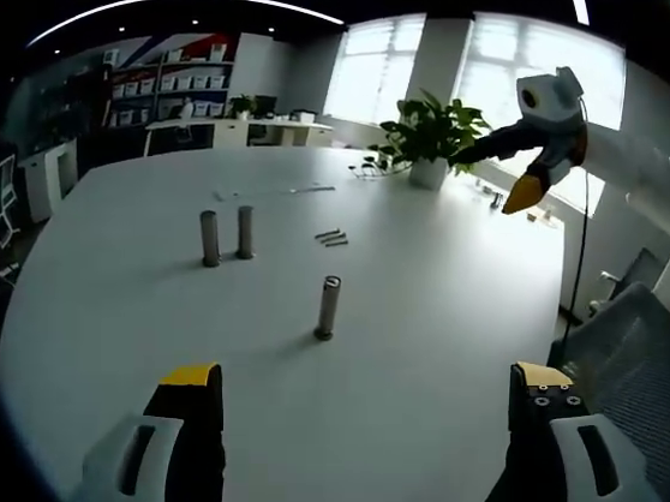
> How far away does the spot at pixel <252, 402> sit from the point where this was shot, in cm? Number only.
15.8
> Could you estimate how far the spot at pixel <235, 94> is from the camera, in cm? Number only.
435.3
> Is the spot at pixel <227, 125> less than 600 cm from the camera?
yep
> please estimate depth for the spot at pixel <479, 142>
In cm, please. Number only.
27.4
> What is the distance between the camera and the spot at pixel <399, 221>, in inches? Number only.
20.2
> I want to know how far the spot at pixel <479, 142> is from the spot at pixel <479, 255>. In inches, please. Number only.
10.0
